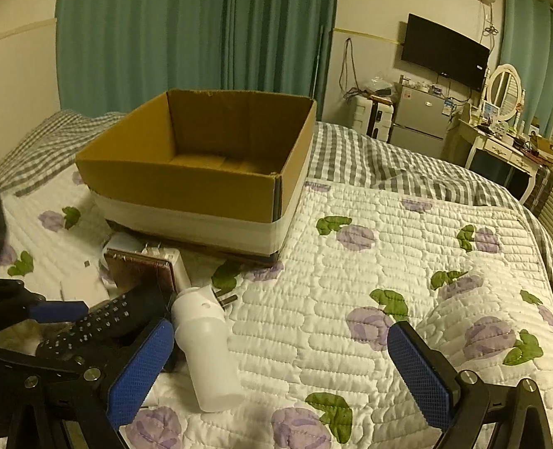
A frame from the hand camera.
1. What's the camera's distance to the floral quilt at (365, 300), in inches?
about 8.4 inches
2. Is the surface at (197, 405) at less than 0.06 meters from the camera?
no
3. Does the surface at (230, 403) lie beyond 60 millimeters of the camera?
yes
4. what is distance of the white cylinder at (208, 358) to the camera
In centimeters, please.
about 14.9 centimeters
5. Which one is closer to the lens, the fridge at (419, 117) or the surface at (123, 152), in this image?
the surface at (123, 152)
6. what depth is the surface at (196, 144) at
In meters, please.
about 0.369 meters
